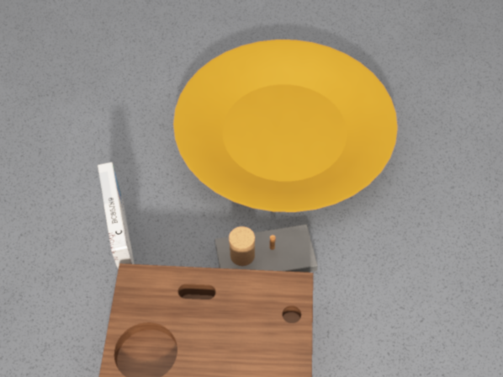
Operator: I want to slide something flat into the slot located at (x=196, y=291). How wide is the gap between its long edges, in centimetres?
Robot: 1.2 centimeters
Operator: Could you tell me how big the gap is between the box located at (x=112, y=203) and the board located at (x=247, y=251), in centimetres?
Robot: 6.7 centimeters
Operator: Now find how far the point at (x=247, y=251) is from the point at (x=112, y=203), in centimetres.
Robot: 11.1 centimeters
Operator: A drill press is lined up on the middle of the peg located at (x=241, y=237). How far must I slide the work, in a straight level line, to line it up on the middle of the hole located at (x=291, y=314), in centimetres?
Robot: 7.8 centimeters
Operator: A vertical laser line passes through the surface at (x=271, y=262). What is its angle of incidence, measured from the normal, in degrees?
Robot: 0 degrees
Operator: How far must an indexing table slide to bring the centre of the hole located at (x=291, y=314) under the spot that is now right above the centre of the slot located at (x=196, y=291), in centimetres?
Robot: 7.1 centimeters
